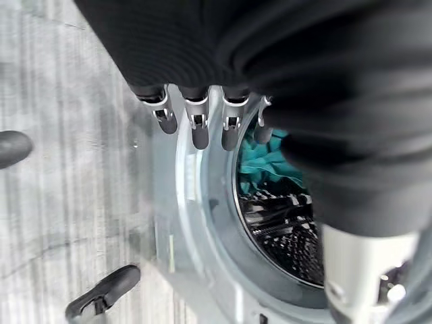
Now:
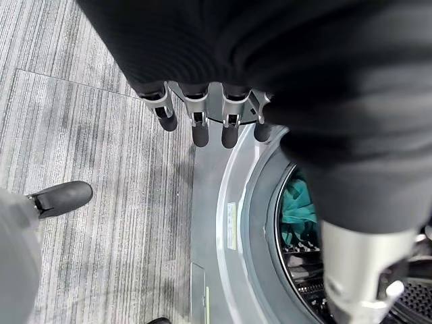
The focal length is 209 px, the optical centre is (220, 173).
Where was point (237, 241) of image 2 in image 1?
[197, 192]
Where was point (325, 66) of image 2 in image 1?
on the gripper
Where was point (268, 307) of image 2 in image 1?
[224, 249]
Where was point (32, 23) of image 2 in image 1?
out of view
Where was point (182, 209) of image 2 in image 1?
[142, 161]
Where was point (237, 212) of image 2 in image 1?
[196, 164]
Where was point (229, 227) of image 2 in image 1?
[189, 179]
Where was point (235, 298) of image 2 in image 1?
[195, 243]
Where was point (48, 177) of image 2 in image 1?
out of view
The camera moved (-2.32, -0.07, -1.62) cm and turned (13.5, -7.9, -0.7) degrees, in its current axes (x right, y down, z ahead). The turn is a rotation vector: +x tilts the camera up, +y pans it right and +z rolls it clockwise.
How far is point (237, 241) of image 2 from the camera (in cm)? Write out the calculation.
Match in image 1: (197, 192)
Lens distortion: small
Corrected for the turn = (197, 192) rotated by (-13.5, 7.9, 0.7) degrees = (225, 243)
Disparity in x = 225 − 237 = -12 px
Pixels from centre = 225 − 220 = 5 px
Depth = (focal length × move right − pixels from centre × move ahead) ÷ disparity = (209 × (-2.32) − 5 × (-1.62)) ÷ (-12) = (-484.88 − (-8.1)) ÷ (-12) = -476.78 ÷ (-12) = 39.7 cm
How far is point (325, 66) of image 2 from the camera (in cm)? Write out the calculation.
Match in image 1: it moves with the camera, so can't triangulate
Depth by eye ≈ 4.8 cm
